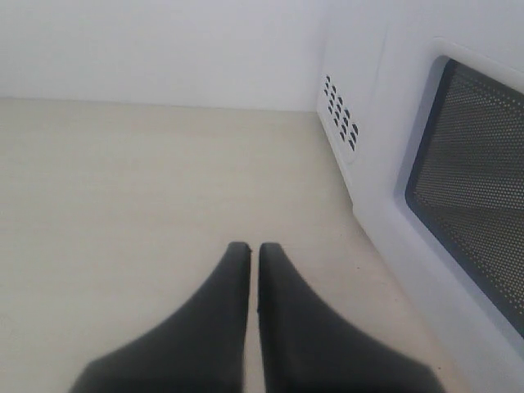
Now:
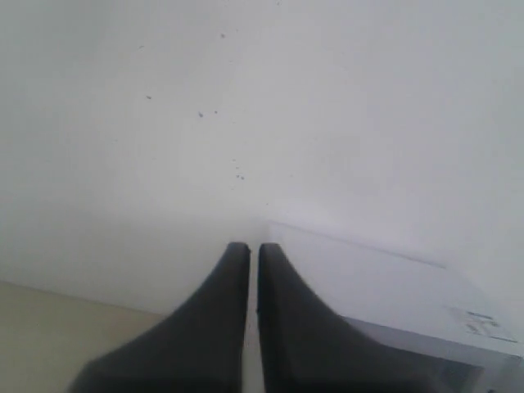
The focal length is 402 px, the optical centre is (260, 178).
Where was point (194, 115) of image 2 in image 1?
out of view
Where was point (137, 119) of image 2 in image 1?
out of view
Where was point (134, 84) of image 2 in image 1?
out of view
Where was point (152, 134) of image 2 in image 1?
out of view
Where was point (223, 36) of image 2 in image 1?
out of view
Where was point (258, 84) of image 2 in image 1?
out of view
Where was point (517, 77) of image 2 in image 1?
out of view
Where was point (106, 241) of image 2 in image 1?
[134, 15]
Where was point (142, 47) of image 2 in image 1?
out of view
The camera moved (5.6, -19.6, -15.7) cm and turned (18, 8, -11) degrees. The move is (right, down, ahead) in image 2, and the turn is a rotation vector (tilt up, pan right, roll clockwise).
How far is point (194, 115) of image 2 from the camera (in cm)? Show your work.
Same point in image 1: out of view, so can't triangulate
Depth ≈ 68.4 cm
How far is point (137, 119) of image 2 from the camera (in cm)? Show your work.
Same point in image 1: out of view, so can't triangulate
Depth ≈ 67.9 cm
